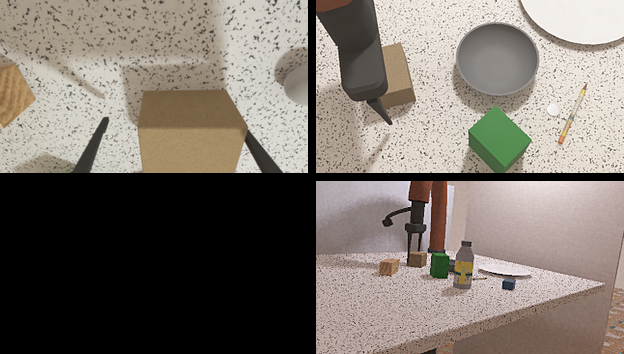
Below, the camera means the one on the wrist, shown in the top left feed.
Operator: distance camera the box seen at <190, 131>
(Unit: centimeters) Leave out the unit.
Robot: 12
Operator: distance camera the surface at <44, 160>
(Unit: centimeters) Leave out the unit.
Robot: 22
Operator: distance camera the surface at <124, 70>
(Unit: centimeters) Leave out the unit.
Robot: 15
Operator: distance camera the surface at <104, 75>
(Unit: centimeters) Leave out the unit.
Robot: 15
